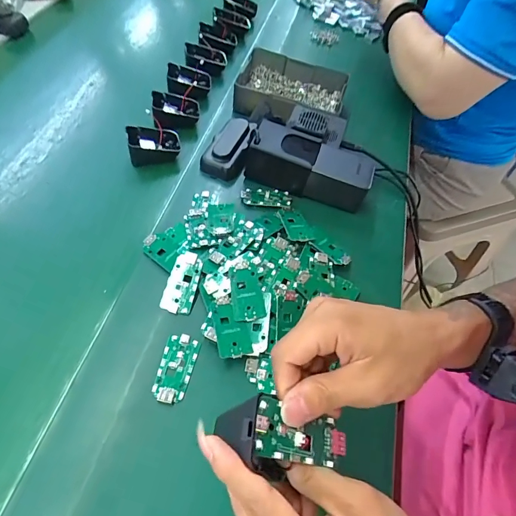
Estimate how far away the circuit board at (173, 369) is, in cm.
35.8
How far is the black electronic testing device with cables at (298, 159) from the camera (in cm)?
50.8
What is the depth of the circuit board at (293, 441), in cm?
23.0
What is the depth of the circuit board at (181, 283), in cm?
39.8
